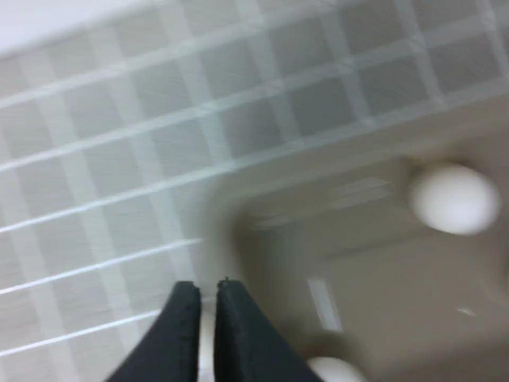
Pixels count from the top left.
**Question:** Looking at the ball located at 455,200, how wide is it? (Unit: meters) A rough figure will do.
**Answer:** About 0.06 meters, judging by the image.

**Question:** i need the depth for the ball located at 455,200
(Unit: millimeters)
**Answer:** Estimated at 288 millimeters.

